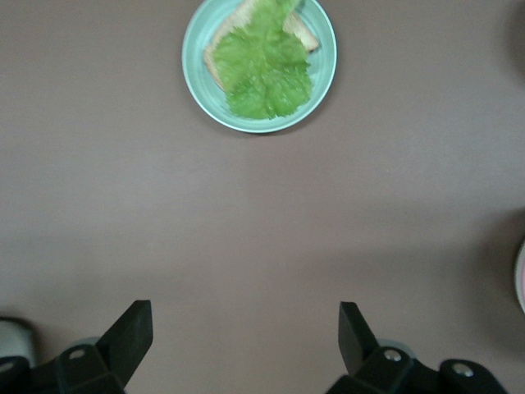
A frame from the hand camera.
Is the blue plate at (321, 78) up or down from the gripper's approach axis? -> up
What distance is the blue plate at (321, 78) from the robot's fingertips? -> 13.3 in
